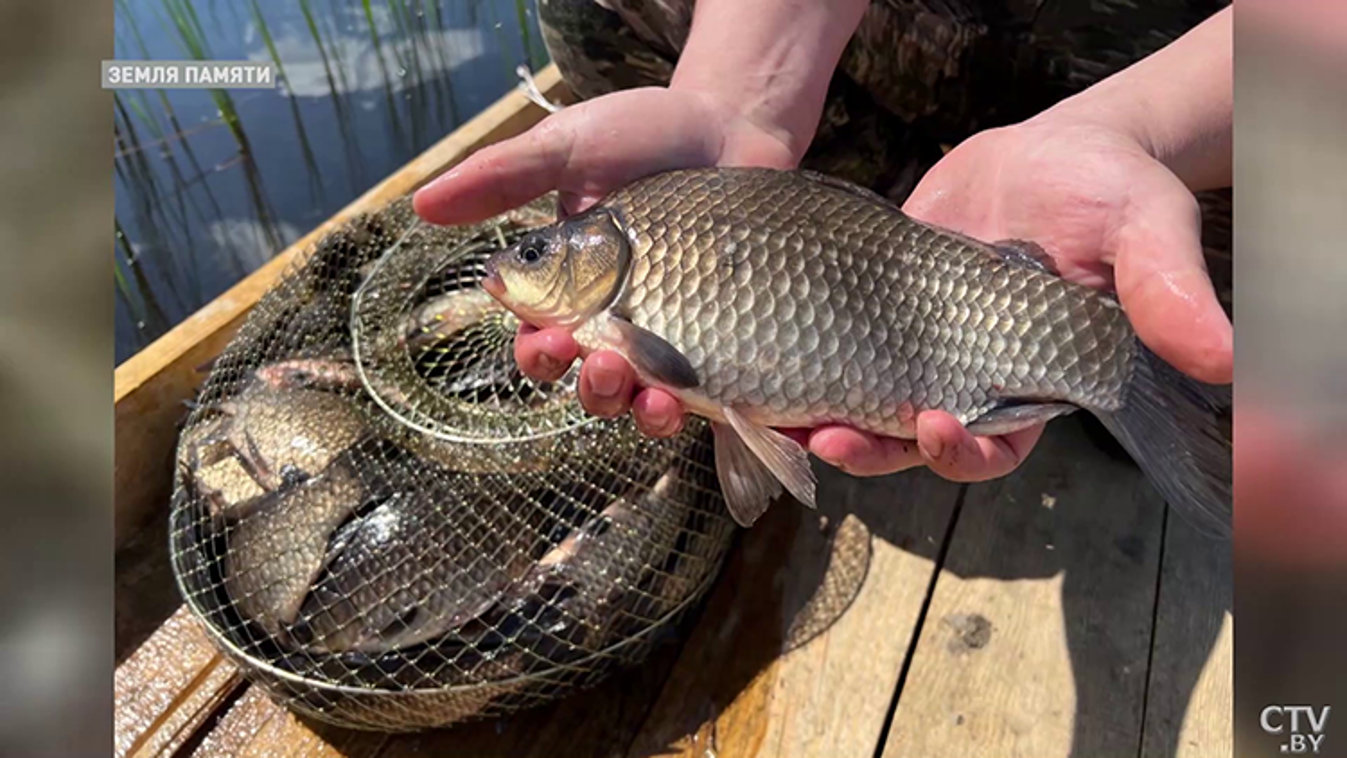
Q1. i wonder if the wire mesh fish trap located at (424, 494) is wider than 70 cm
Reply YES or NO.
A1. NO

